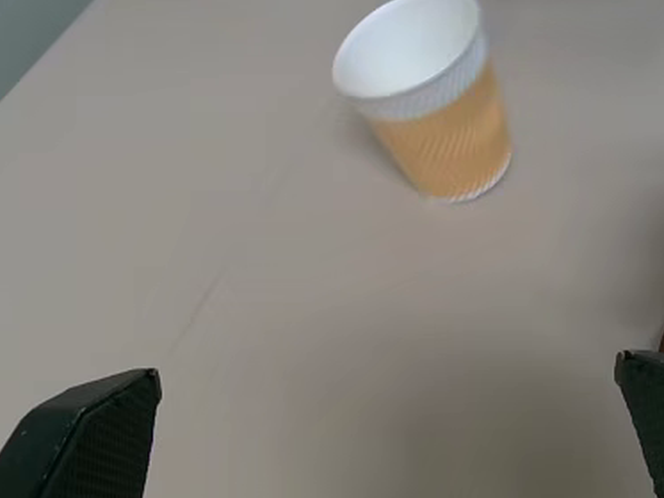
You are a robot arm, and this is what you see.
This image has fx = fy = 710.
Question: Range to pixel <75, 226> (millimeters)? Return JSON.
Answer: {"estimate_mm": 476}

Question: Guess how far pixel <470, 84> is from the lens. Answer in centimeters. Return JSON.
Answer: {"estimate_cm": 31.9}

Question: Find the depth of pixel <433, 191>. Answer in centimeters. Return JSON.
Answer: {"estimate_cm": 36.7}

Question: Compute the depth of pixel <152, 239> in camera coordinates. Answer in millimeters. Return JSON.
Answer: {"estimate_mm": 436}

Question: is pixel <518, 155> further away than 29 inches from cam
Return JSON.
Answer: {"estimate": false}

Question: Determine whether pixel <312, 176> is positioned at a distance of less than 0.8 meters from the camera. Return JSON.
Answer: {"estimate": true}

